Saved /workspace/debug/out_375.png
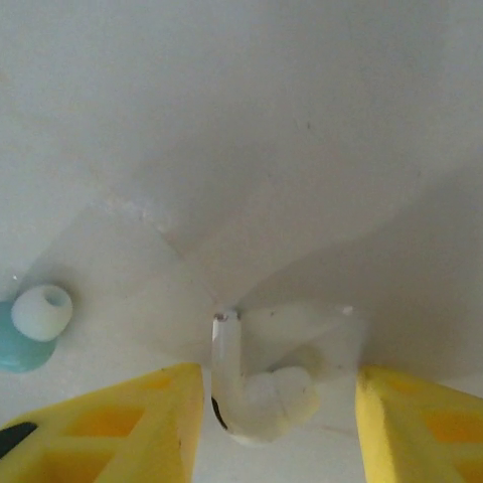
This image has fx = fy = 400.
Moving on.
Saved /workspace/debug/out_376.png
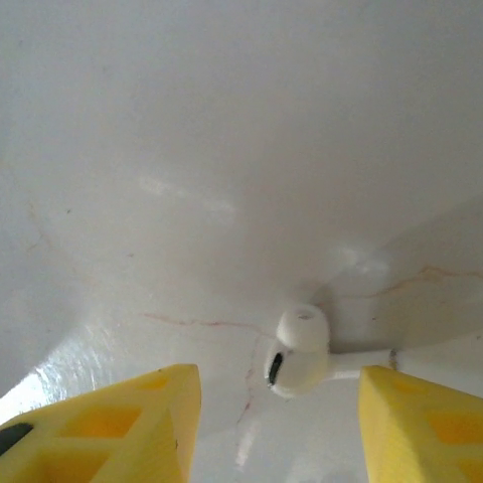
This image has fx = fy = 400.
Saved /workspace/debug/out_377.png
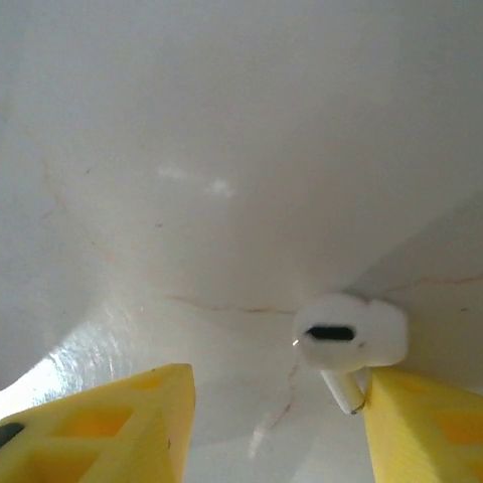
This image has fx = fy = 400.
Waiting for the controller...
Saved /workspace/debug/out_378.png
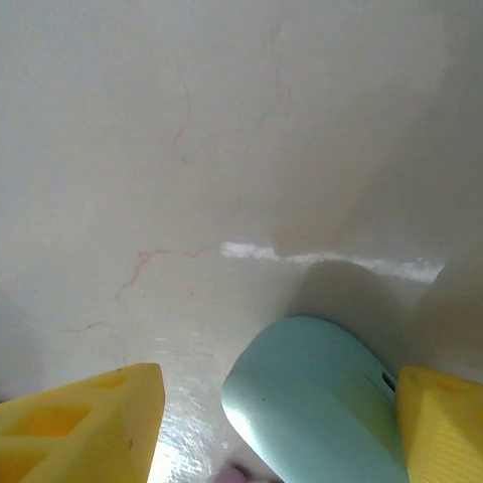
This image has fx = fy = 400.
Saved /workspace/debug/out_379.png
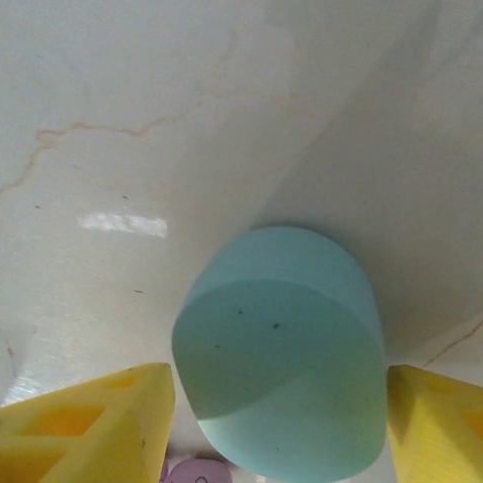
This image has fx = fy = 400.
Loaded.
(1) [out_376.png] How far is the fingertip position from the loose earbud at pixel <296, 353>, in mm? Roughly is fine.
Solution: The loose earbud at pixel <296, 353> sits 9 millimeters from the gripper's fingertips.
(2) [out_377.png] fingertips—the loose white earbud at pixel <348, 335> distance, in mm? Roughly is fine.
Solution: The straight-line distance between the gripper tips and the loose white earbud at pixel <348, 335> is 24 millimeters.
